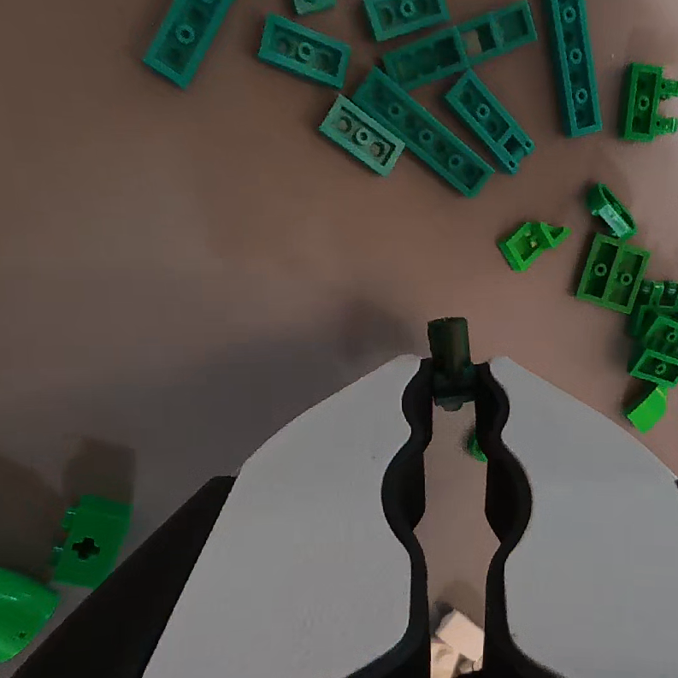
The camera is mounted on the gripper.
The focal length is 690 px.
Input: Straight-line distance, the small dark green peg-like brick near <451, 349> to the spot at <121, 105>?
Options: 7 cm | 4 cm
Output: 7 cm
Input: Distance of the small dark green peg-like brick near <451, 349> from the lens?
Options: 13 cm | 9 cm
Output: 13 cm
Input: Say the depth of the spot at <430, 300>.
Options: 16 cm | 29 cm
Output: 16 cm
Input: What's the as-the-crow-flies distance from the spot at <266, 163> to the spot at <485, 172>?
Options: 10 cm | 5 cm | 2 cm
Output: 5 cm
